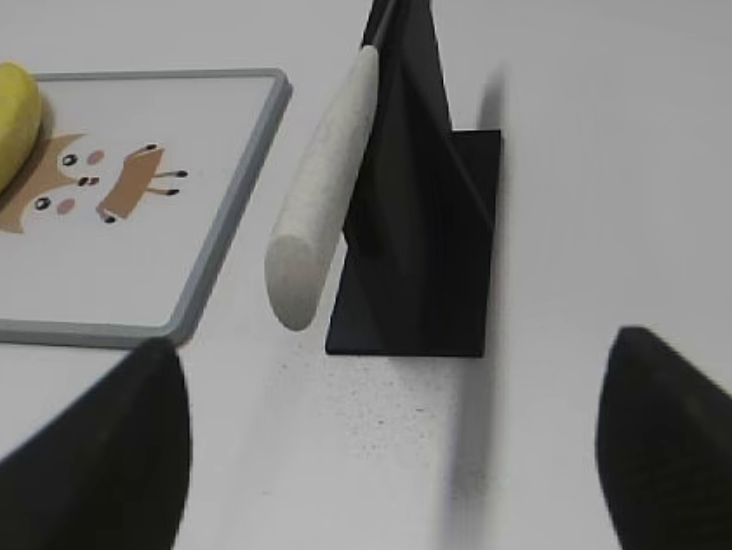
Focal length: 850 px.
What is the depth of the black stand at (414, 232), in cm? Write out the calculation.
Actual size ≈ 16.8 cm
Edge pixels: (404, 353), (433, 29)
Size in pixels = sqrt((433 - 404)^2 + (353 - 29)^2) = 325 px
Distance = focal length * actual size / size in pixels = 850 * 16.8 / 325 = 43.9 cm
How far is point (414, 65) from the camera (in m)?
0.396
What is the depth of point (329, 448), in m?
0.387
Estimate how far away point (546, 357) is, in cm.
40.0
